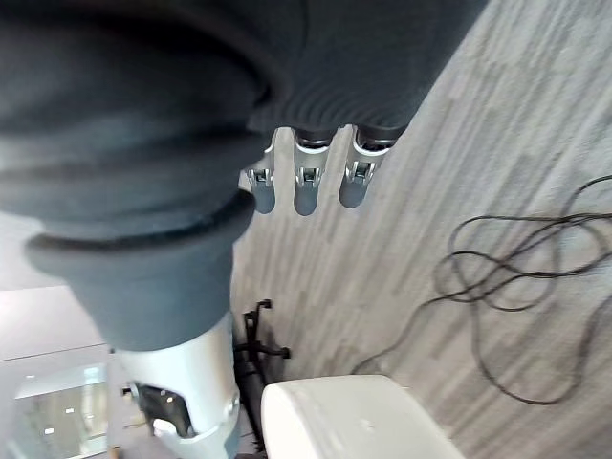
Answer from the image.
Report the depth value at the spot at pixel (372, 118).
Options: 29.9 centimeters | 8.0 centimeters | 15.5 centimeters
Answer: 8.0 centimeters
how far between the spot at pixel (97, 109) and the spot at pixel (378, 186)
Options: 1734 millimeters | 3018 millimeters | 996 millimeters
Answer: 996 millimeters
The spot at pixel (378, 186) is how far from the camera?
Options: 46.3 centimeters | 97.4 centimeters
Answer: 97.4 centimeters
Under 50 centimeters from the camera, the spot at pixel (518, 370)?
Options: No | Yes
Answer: No
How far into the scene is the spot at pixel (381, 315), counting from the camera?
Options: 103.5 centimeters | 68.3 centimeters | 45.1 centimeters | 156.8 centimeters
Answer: 103.5 centimeters
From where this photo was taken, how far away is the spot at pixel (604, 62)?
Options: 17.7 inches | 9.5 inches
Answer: 17.7 inches
